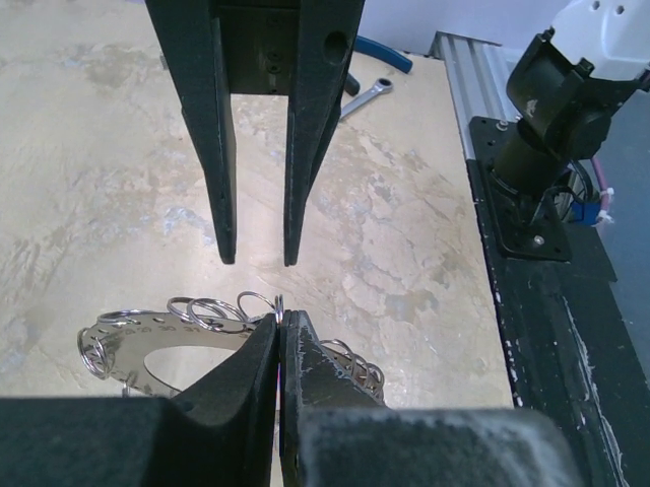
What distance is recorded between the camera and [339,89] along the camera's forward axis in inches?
5.99

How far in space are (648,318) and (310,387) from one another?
0.423 m

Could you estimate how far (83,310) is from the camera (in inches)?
12.14

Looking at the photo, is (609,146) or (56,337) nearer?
(56,337)

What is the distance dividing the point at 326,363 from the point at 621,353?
36.5cm

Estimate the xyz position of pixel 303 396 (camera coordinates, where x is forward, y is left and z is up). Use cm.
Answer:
(7.9, 0.4, -2.8)

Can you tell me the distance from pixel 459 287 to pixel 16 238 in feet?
1.200

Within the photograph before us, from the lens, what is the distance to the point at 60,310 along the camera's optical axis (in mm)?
305

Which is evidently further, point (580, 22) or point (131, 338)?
point (580, 22)

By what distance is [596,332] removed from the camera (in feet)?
1.221

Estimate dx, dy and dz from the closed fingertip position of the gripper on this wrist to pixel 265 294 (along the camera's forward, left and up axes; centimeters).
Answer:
(19.6, 3.4, -1.5)

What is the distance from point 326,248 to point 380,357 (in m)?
0.106

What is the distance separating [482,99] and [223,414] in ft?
1.904

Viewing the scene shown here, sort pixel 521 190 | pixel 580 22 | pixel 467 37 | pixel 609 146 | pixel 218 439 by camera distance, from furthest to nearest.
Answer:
pixel 467 37, pixel 609 146, pixel 521 190, pixel 580 22, pixel 218 439

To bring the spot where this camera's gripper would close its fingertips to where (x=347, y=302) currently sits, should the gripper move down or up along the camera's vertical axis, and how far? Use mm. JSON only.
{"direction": "down", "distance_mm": 22}

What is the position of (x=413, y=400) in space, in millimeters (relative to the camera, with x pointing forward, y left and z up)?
(315, -64, -113)

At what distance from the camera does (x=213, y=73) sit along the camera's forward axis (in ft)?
0.441

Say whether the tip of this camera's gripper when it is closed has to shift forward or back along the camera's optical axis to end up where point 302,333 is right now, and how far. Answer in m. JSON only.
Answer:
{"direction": "back", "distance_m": 0.027}

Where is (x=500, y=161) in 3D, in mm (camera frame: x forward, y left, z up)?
(447, -177, 83)

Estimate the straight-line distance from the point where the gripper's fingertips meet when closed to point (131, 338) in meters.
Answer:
0.063

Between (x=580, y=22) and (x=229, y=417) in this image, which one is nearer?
(x=229, y=417)

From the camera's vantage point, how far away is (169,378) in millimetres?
292

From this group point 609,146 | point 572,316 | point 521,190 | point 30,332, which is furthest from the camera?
point 609,146

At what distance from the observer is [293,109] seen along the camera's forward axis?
144 mm

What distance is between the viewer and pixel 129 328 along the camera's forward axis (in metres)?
0.159

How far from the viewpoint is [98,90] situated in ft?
1.480

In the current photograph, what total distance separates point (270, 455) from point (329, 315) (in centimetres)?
25.0
